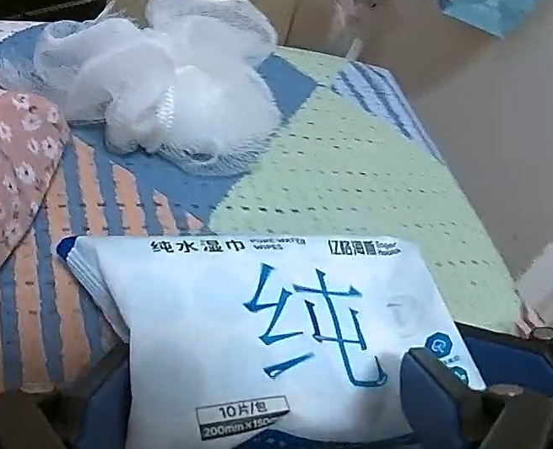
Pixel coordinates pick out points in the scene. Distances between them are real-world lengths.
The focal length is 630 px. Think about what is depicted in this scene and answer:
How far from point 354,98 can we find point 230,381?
0.199 meters

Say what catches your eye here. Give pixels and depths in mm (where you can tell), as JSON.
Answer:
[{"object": "wipes pack", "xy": [262, 333], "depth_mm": 158}, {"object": "white mesh puff", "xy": [176, 98]}, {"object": "bench", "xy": [346, 164], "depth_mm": 272}]

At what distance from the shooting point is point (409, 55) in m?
0.996

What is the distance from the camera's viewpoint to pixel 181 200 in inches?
8.80

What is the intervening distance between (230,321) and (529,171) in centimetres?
69.5

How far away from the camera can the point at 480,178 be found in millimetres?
852

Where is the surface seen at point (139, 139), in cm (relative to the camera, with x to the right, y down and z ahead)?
(-4.7, -2.9, 21.3)

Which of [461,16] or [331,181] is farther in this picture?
[461,16]

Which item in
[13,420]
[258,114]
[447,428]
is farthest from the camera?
[258,114]

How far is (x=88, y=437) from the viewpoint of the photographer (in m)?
0.106

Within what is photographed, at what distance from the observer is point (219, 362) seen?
149 millimetres

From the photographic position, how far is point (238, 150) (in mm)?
226

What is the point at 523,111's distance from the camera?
0.768 m

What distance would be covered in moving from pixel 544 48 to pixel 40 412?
2.532ft

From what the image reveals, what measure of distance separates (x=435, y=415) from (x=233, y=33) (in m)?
0.157

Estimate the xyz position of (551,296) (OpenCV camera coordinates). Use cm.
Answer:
(38.5, 10.2, 82.2)

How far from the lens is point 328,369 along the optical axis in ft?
0.520

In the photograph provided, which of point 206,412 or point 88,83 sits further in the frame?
point 88,83
